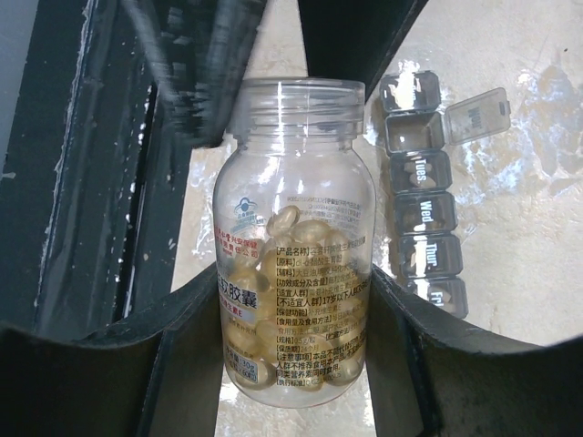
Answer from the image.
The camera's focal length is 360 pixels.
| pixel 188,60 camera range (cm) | 7 |
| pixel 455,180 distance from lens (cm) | 26 |
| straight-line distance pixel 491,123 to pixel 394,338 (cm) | 18 |
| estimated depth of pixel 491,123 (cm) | 22 |
